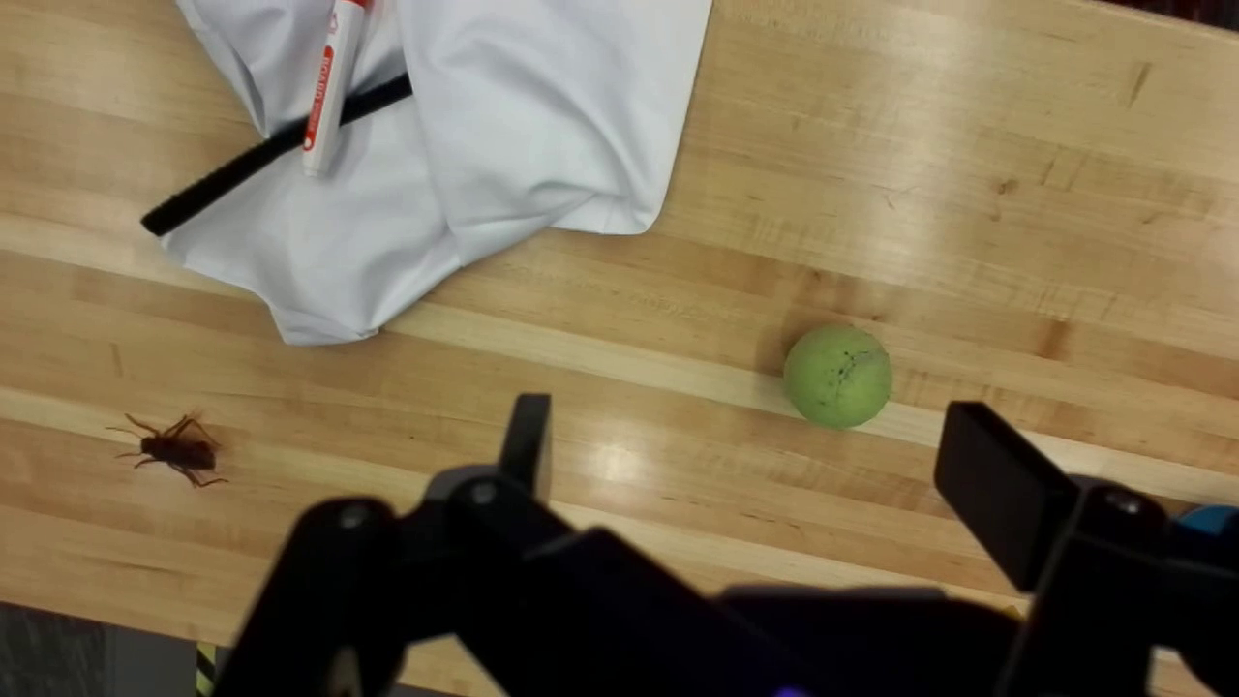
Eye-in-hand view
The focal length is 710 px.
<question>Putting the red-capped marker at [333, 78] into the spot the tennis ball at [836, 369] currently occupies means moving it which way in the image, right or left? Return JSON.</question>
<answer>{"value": "right"}</answer>
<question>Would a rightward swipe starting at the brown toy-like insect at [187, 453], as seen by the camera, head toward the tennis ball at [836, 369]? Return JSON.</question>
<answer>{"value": "yes"}</answer>
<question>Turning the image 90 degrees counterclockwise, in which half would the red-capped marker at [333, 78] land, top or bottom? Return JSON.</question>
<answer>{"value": "bottom"}</answer>
